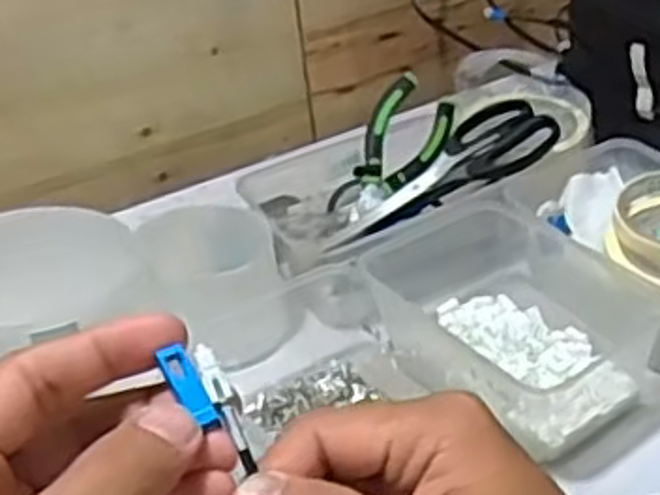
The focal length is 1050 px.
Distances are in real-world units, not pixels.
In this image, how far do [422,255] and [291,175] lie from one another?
0.391 ft

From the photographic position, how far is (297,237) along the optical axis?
75.4cm

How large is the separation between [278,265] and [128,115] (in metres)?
0.326

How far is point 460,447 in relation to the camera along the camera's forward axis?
0.304 m

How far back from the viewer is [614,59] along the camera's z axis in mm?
807

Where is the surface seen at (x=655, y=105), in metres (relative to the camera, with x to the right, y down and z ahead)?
(0.252, -0.110, 0.798)

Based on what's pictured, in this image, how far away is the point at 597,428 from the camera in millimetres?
577

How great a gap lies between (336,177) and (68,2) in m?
0.283

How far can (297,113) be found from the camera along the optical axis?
105.6 centimetres

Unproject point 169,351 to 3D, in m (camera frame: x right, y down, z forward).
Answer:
(-0.044, 0.031, 0.316)

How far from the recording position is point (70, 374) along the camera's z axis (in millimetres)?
311

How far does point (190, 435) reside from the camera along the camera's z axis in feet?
0.990

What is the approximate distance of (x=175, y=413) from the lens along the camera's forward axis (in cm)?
30.5

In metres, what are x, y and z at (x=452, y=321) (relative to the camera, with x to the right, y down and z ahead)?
(0.080, 0.048, 0.671)

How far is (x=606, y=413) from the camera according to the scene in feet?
1.905
